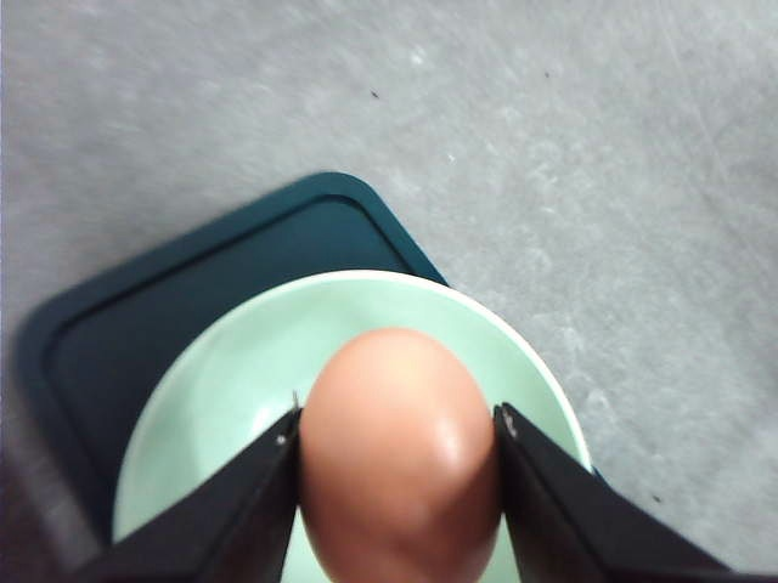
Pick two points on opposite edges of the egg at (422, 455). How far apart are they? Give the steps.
Physical size ≈ 3.9 cm
Edges: (300, 455), (495, 455)
Size in the image = 495 − 300 = 195 px
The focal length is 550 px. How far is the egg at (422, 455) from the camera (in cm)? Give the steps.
Depth = focal length × physical size ÷ size in the image = 550 × 3.9 ÷ 195 = 11.0 cm
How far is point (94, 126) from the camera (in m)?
0.267
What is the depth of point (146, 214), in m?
0.253
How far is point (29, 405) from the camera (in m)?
0.209
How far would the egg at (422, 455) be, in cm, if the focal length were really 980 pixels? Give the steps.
Depth = focal length × physical size ÷ size in the image = 980 × 3.9 ÷ 195 = 19.6 cm
